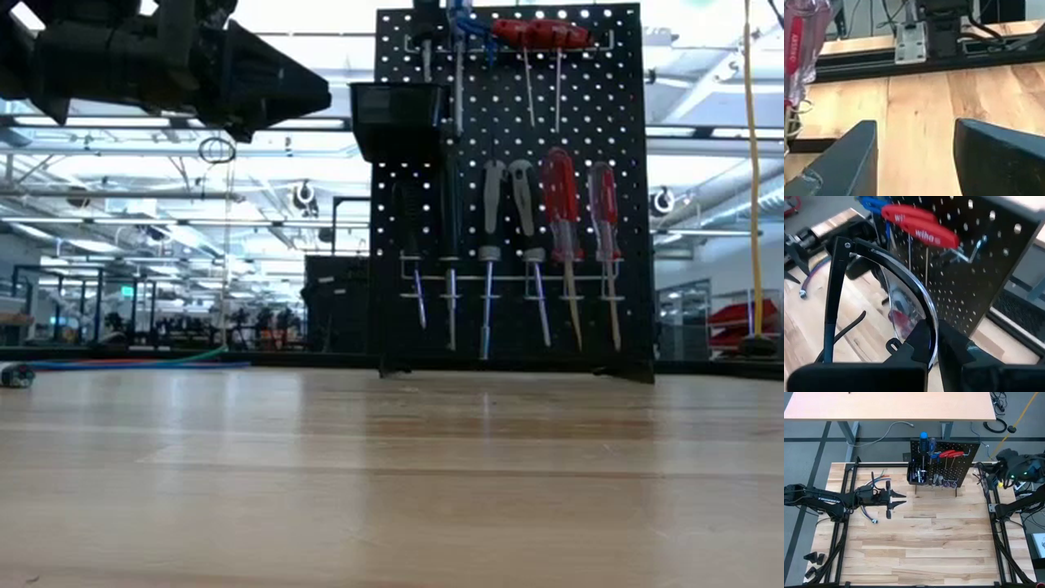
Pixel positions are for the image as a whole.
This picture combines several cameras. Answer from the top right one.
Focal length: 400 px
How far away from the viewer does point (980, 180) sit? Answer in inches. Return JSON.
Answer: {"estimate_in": 3.7}
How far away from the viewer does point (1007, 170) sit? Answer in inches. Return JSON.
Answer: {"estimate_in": 3.1}
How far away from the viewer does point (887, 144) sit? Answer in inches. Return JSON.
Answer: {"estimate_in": 19.4}
